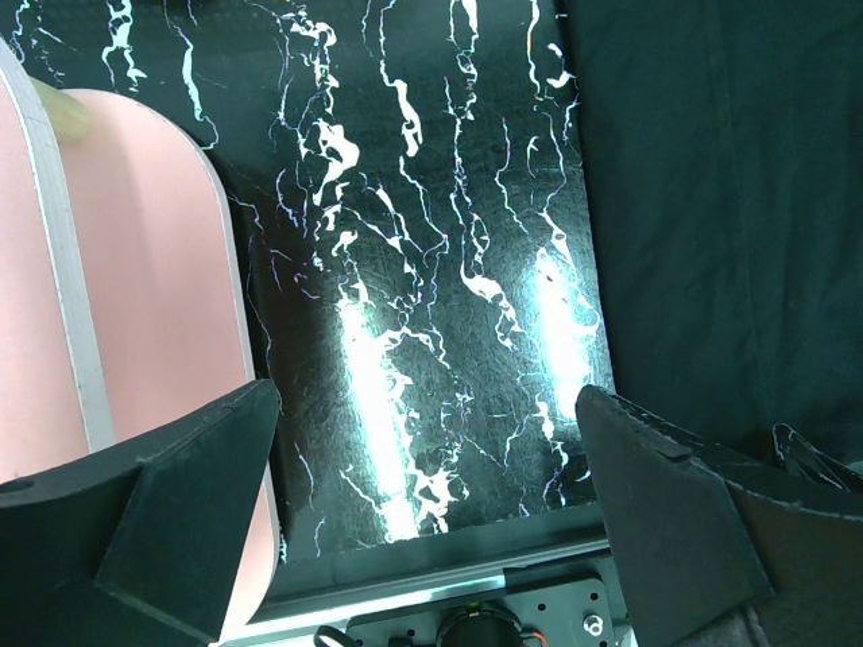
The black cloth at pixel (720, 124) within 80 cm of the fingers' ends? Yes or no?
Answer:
Yes.
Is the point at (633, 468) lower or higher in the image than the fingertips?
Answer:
Lower.
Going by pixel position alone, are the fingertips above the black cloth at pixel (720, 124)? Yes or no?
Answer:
No.
